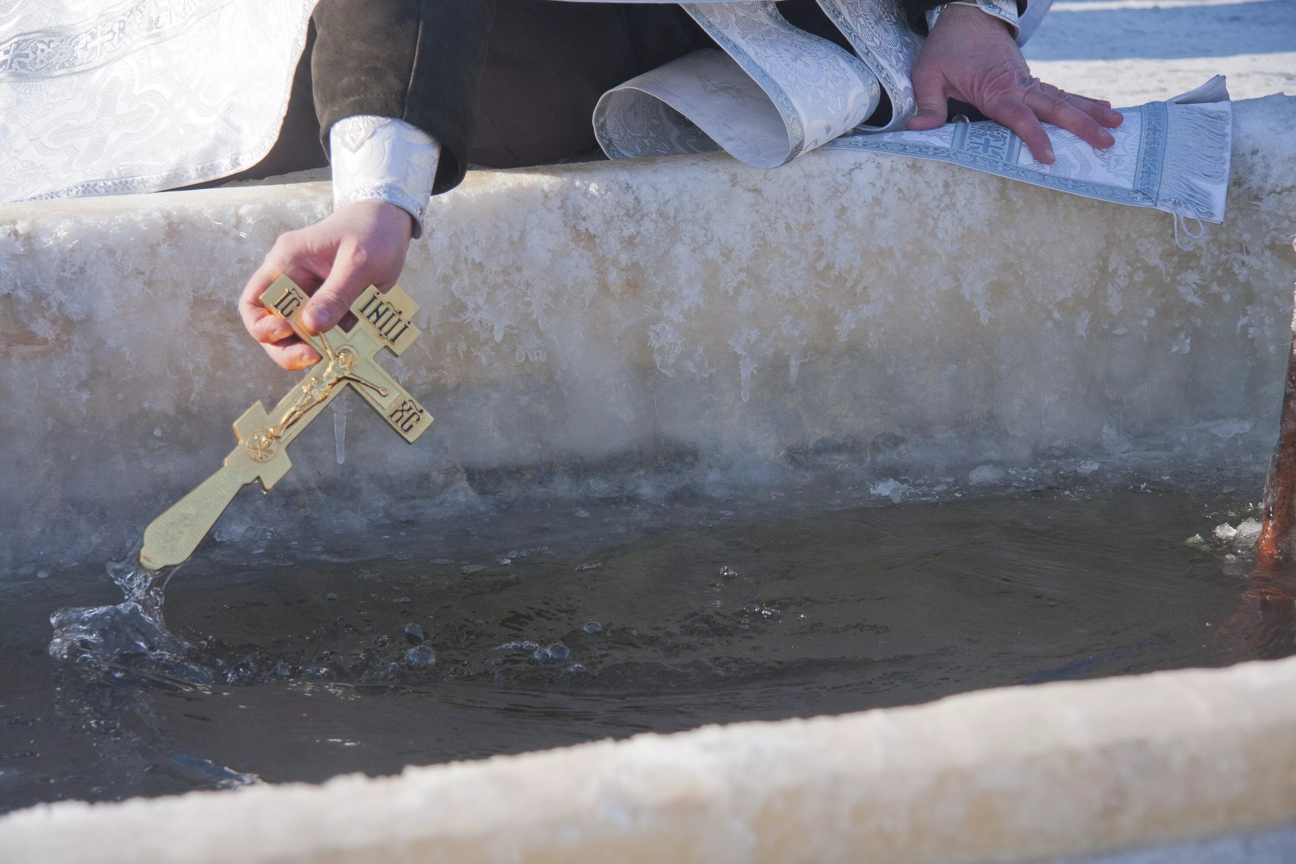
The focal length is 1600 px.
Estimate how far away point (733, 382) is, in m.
1.404
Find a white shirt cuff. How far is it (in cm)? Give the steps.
Position in the image: (382, 163)
Edge pixels: (329, 135), (430, 188)
Apparent size = √((430 − 329)² + (188 − 135)²) = 114 px
Physical size ≈ 7.7 cm
Distance = focal length × physical size / apparent size = 1600 × 7.7 / 114 = 108.1 cm
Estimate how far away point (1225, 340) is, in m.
1.401
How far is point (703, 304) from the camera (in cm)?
137.7
